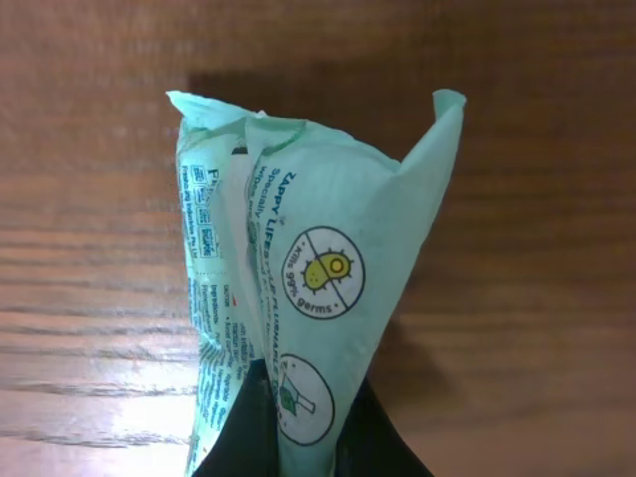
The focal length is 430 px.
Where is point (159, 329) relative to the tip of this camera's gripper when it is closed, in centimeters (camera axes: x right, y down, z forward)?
(-4.1, -0.7, 3.0)

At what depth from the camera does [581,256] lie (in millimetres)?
132

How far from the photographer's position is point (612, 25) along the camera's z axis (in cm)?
12.4

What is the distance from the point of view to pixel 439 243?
129 mm

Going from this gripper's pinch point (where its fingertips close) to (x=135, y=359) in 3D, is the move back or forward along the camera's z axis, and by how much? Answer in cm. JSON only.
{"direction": "forward", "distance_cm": 3.1}

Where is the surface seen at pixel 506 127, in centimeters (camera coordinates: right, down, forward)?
(5.4, -3.2, 12.5)

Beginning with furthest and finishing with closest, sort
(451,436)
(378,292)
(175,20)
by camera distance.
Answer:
(451,436) > (175,20) > (378,292)

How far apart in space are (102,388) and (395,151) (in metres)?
0.112

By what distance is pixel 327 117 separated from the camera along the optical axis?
12.1 centimetres

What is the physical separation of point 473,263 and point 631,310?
0.052 m

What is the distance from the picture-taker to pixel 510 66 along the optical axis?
0.123 meters

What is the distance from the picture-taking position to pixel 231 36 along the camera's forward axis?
0.381 ft

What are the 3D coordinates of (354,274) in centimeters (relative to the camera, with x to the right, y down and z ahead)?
(0.5, 0.5, 6.5)

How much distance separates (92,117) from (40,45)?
0.93 inches

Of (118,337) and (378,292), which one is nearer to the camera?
(378,292)

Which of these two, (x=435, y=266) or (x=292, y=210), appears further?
(x=435, y=266)

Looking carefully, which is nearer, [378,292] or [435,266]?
[378,292]

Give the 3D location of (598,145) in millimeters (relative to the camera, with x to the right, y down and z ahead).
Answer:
(81, -27, 128)

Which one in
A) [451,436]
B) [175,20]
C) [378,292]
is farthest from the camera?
[451,436]

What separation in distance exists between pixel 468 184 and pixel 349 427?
85mm

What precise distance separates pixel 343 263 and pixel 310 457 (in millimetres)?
31

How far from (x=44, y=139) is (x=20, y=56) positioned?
2.3 centimetres

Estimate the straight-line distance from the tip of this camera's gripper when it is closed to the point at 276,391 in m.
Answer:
0.026

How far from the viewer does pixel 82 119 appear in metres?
0.116

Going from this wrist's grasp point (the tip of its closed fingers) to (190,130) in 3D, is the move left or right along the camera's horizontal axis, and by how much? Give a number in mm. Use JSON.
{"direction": "left", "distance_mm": 28}

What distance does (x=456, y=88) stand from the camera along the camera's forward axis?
4.84 inches

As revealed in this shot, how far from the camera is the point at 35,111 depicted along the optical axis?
4.51 inches
